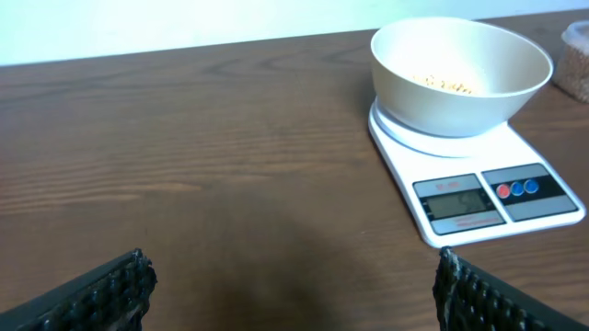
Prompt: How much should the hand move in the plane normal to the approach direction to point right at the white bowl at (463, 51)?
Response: right: 20.0 centimetres / up: 3.9 centimetres

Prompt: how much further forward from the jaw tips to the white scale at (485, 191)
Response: about 16.9 centimetres

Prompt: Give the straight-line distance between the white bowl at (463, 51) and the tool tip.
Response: about 37.2 centimetres

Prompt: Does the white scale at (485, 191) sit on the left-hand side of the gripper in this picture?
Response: no

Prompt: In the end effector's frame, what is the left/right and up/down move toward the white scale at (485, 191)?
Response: right: 17.8 centimetres / down: 7.2 centimetres

